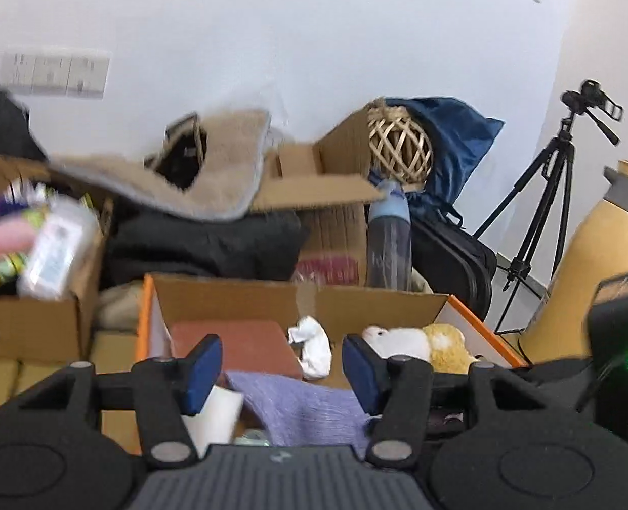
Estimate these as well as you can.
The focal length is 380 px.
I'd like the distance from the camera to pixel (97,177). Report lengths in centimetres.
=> 39.2 centimetres.
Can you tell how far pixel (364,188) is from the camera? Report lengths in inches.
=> About 19.6 inches from the camera.
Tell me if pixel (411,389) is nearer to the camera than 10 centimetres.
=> yes
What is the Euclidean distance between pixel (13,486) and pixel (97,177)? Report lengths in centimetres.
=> That's roughly 43.3 centimetres.
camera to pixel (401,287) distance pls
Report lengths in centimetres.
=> That's 53.4 centimetres.
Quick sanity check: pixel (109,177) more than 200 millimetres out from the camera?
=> yes
